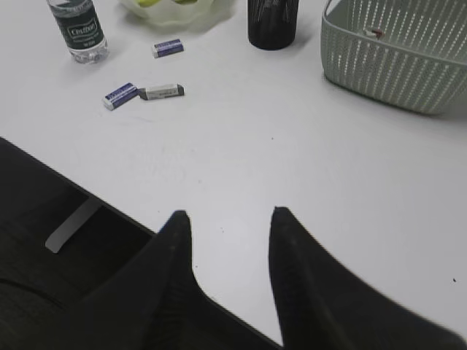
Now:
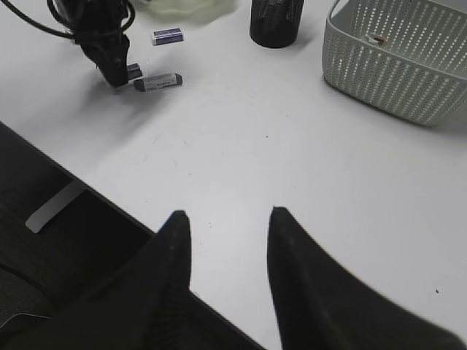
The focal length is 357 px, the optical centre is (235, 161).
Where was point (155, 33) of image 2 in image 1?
[155, 46]
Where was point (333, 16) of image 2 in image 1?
[328, 13]
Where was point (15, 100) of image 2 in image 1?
[24, 122]
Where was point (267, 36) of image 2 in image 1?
[265, 39]
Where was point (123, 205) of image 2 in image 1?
[134, 215]
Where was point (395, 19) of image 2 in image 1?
[392, 10]
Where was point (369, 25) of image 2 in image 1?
[366, 18]
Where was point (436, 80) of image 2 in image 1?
[436, 68]
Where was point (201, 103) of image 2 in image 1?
[204, 110]
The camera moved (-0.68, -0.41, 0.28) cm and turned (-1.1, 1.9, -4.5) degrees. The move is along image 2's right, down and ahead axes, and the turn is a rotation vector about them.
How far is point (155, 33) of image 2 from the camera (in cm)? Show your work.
Match in image 1: (155, 46)
Lens distortion: small
Corrected for the turn = (155, 46) rotated by (1.1, -1.9, 4.5) degrees = (152, 31)
Parallax in x = 152 - 155 = -3 px, too small to triangulate
Depth by eye ~ 56.0 cm
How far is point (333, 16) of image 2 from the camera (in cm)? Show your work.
Match in image 1: (328, 13)
Lens distortion: small
Corrected for the turn = (328, 13) rotated by (1.1, -1.9, 4.5) degrees = (328, 14)
Parallax in x = 328 - 333 = -5 px, too small to triangulate
Depth by eye ~ 49.2 cm
